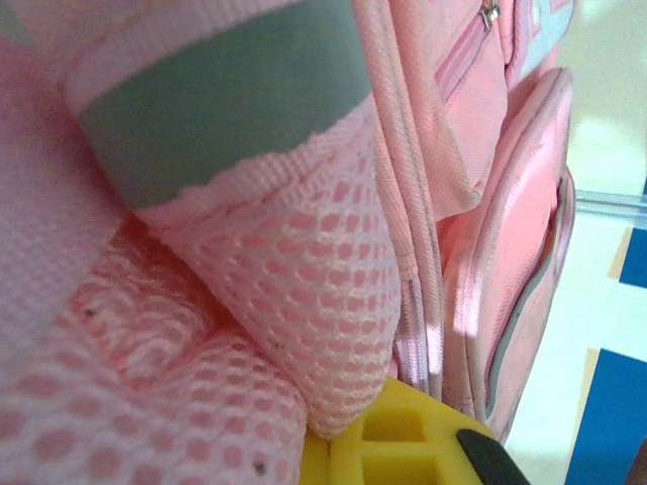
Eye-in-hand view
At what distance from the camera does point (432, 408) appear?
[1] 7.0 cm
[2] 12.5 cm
1
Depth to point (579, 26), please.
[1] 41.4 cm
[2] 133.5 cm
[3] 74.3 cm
1
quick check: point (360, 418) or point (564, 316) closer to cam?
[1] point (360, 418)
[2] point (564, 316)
1
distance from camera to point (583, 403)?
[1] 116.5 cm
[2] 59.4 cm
2
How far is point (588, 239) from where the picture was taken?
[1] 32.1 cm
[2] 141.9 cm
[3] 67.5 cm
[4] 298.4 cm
3
